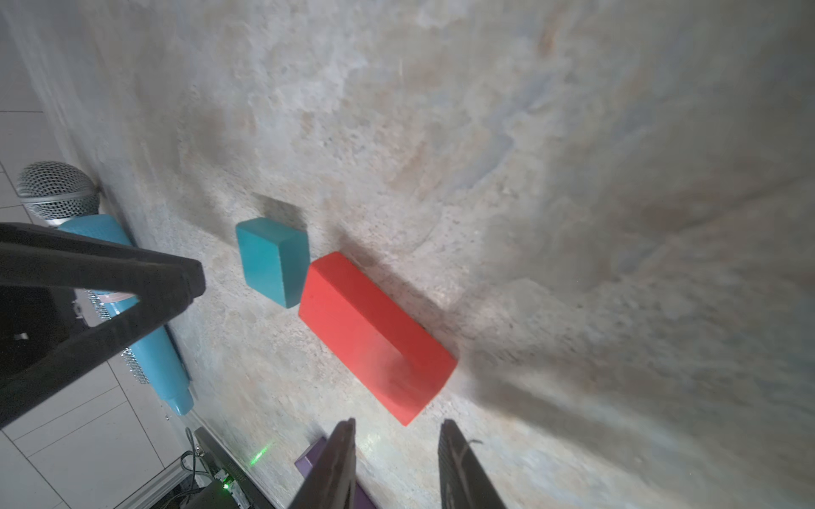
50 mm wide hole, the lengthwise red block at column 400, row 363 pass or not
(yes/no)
yes

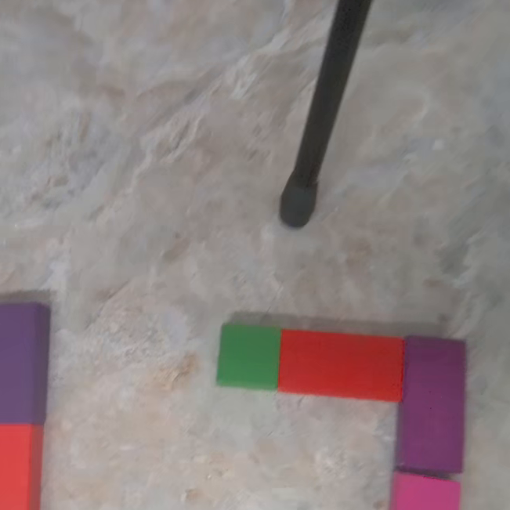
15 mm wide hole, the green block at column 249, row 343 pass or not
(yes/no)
no

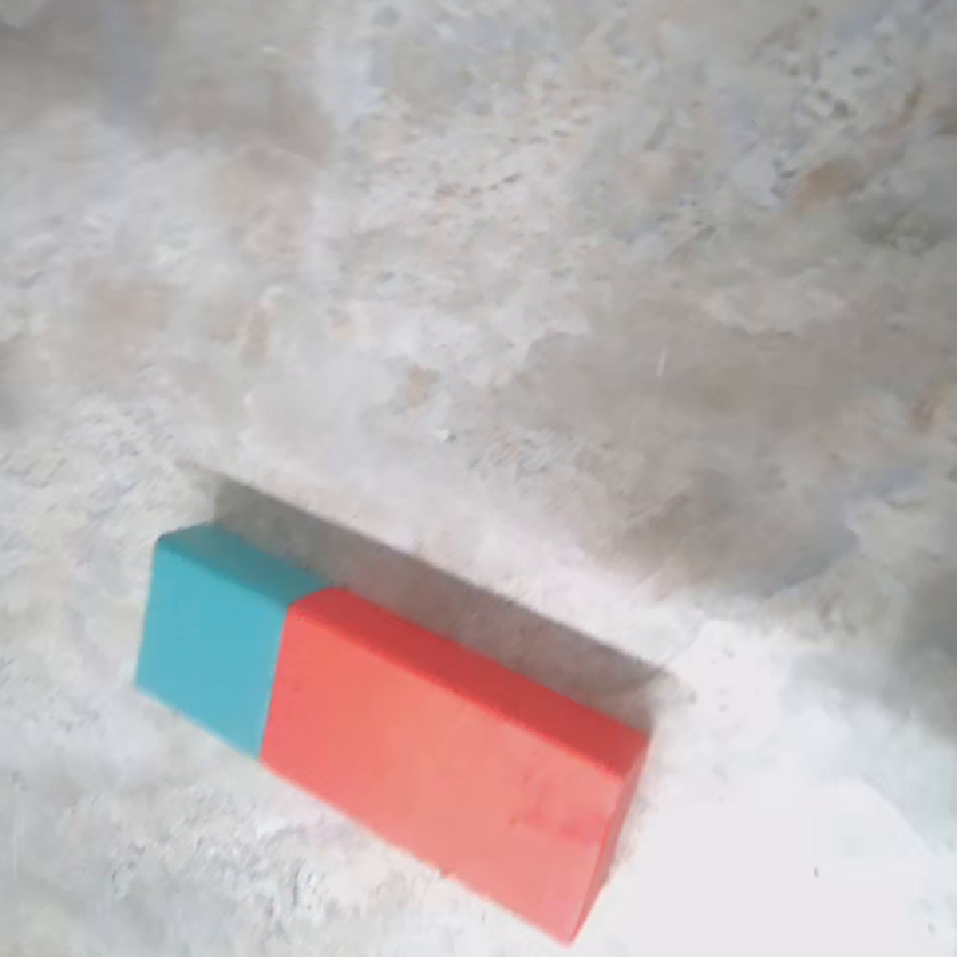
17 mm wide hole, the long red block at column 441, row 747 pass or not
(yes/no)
no

